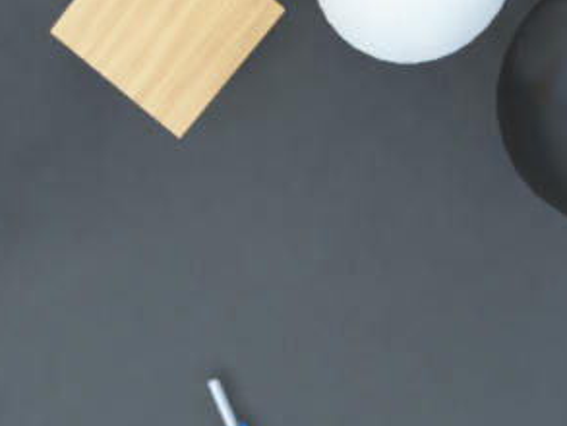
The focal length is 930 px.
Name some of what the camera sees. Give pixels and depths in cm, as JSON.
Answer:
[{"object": "cube", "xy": [167, 18], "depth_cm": 21.5}]

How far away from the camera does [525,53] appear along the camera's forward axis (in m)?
0.223

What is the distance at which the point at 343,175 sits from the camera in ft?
0.873

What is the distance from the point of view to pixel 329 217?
0.882 feet

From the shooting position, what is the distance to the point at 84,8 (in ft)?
0.697

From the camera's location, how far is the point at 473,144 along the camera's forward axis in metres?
0.267

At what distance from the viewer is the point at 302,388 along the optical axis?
28.1cm

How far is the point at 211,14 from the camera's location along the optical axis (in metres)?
0.215

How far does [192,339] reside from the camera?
27.4 cm
